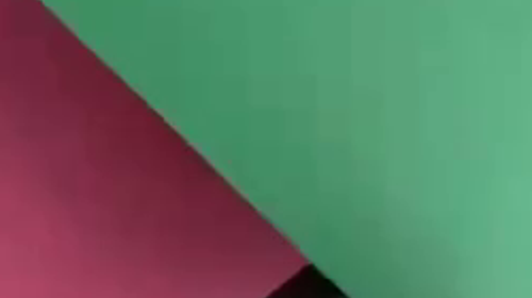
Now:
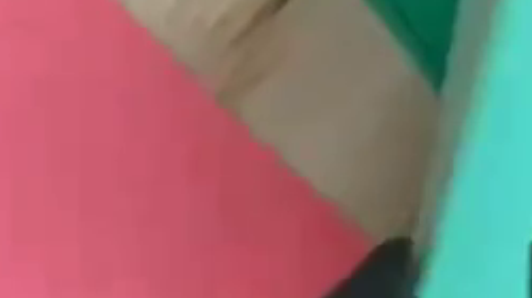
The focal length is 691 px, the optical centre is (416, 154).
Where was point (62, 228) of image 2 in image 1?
out of view
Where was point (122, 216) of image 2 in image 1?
out of view
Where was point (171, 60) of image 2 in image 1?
out of view
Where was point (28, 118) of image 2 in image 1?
out of view
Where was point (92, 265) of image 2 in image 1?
out of view
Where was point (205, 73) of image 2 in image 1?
out of view
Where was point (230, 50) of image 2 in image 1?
out of view
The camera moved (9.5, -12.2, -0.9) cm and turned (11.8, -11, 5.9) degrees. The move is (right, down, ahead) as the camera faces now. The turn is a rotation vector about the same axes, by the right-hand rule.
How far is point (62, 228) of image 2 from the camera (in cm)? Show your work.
In image 1: out of view, so can't triangulate
Depth ≈ 15.3 cm
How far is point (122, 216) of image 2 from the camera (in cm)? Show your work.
In image 1: out of view, so can't triangulate
Depth ≈ 16.1 cm
